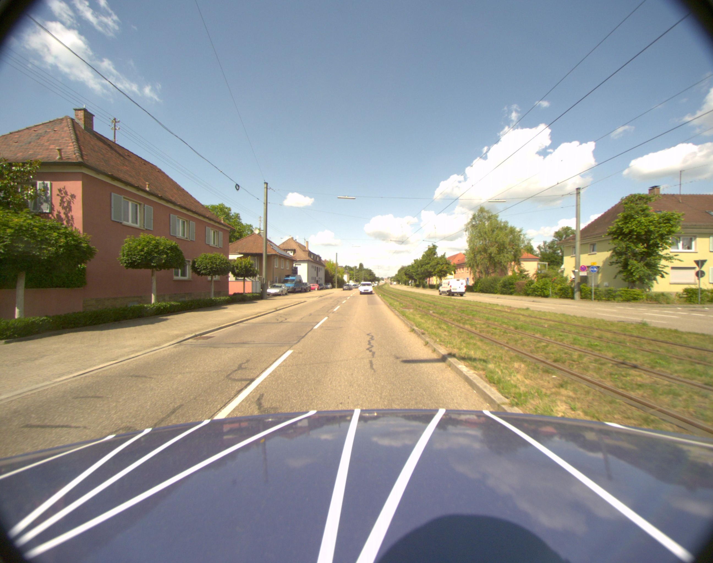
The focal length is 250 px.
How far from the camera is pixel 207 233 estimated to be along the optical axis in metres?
20.3

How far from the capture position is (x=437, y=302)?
18.2 meters

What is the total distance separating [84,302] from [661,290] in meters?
36.9

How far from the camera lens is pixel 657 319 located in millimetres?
10929

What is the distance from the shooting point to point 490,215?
4471 centimetres

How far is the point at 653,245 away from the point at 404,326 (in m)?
25.3

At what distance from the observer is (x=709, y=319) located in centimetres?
1107

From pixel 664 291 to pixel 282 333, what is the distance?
28.4 metres

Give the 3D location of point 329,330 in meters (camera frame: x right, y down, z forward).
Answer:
(-1.02, 1.68, 9.16)

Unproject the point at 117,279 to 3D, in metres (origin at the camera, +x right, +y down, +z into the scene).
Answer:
(-12.37, -0.27, 12.86)

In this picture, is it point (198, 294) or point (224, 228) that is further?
point (224, 228)

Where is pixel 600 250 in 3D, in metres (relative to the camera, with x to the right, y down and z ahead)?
(25.36, -3.51, 26.22)

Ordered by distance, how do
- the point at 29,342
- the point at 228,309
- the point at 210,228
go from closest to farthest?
the point at 29,342 < the point at 228,309 < the point at 210,228

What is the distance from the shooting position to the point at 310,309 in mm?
16450

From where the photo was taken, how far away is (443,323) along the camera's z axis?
375 inches

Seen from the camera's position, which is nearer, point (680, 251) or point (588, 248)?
point (680, 251)

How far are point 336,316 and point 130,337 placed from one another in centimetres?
797

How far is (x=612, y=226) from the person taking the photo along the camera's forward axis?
2187 cm

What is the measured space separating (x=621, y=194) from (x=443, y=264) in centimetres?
3896

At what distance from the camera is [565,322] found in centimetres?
980

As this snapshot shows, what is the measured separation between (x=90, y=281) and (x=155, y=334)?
22.6 feet

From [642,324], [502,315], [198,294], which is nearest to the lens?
[642,324]

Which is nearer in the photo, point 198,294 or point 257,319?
point 257,319
